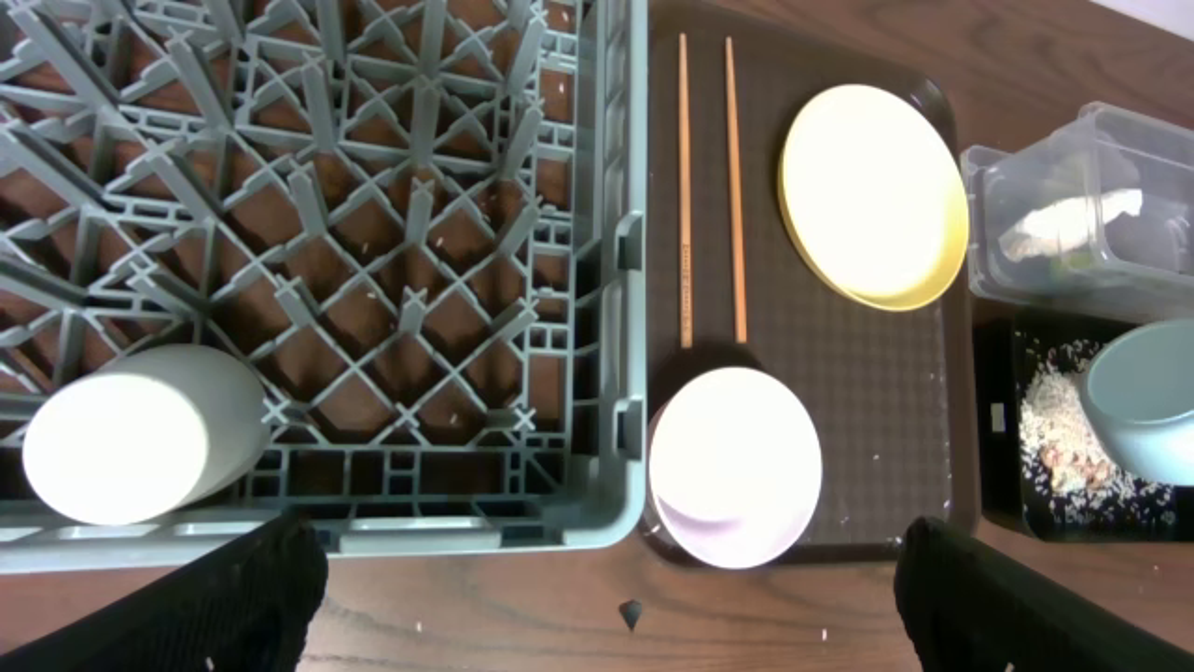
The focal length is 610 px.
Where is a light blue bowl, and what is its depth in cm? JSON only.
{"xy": [1138, 383], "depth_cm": 41.6}
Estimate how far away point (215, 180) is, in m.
0.327
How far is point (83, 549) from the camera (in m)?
0.215
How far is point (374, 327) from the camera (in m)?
0.349
